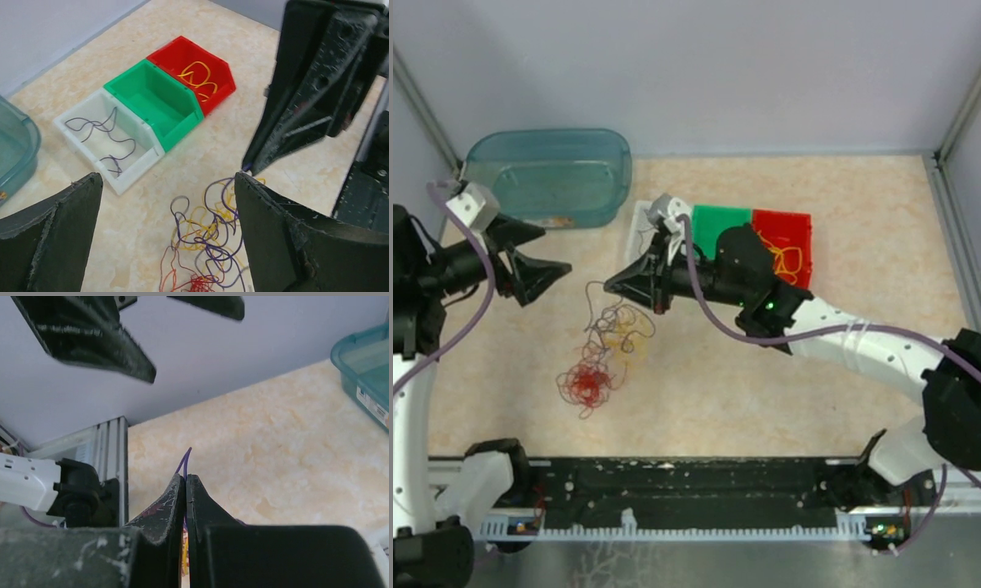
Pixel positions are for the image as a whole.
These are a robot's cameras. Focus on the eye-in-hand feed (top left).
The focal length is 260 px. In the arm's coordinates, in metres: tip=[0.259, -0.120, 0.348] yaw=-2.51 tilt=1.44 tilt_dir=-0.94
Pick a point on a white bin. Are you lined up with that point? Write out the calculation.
White bin: pixel (136, 174)
Going straight down, the gripper lands at: (172, 268)
Offset right in the image ≈ -0.063 m
Offset up in the image ≈ 0.153 m
Image right, in the arm's axes = (cos(yaw), sin(yaw)) = (cos(-2.51), sin(-2.51)) = (-0.807, -0.590)
Image up, in the arm's axes = (-sin(yaw), cos(yaw)) = (0.590, -0.807)
Move = offset right × image right + offset up × image up = -0.063 × (-0.807, -0.590) + 0.153 × (0.590, -0.807) = (0.141, -0.086) m
New position = tip + move = (0.259, -0.120) + (0.141, -0.086) = (0.400, -0.206) m
Distance to move = √(0.141² + (-0.086)²) = 0.165 m
Lined up (within 0.02 m)? 0.165 ≥ 0.02, so no
